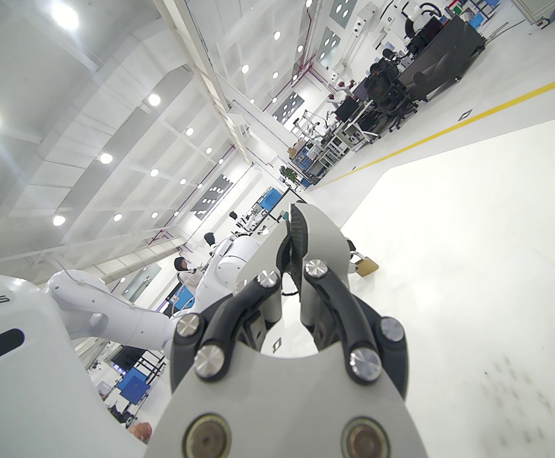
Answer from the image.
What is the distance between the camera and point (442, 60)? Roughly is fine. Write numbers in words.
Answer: two hundred fifty-five centimetres
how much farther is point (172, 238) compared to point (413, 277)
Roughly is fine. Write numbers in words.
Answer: six hundred sixteen centimetres
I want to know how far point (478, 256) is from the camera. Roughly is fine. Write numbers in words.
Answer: twenty-three centimetres
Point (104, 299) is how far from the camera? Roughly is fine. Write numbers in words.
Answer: forty-six centimetres
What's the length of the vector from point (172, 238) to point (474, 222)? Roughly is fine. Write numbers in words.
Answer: seven hundred twelve centimetres
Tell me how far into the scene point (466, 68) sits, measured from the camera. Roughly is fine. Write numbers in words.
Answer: two hundred sixty-five centimetres
